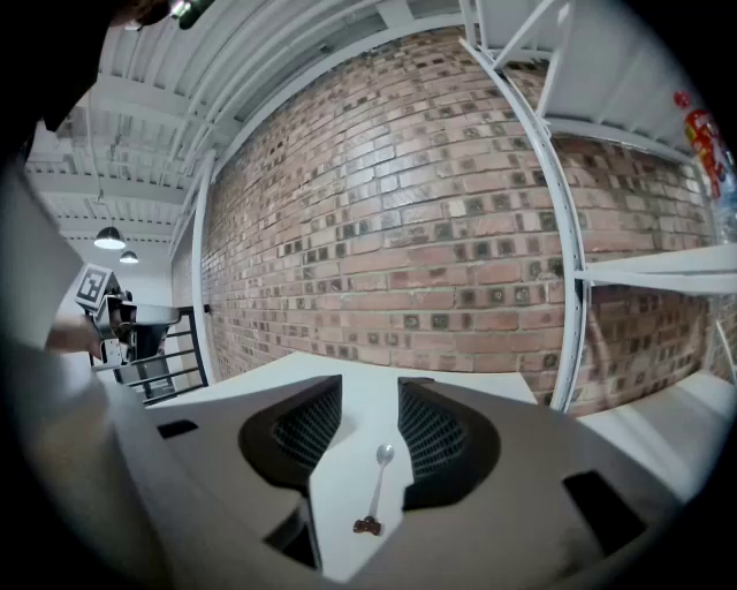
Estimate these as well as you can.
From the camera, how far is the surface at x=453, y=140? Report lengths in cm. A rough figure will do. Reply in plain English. From the viewpoint of this photo, the surface at x=453, y=140 is 41 cm away.
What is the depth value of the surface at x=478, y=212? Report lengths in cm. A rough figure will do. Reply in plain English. The surface at x=478, y=212 appears at a camera distance of 40 cm.
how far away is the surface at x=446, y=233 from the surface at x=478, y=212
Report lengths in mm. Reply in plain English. distance from the surface at x=478, y=212 to the surface at x=446, y=233 is roughly 107 mm
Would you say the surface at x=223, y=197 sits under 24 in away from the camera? no
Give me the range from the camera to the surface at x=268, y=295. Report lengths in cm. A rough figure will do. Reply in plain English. Seen from the camera, the surface at x=268, y=295 lies at a depth of 86 cm.
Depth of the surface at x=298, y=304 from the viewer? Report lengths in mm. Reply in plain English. The surface at x=298, y=304 sits 740 mm from the camera.
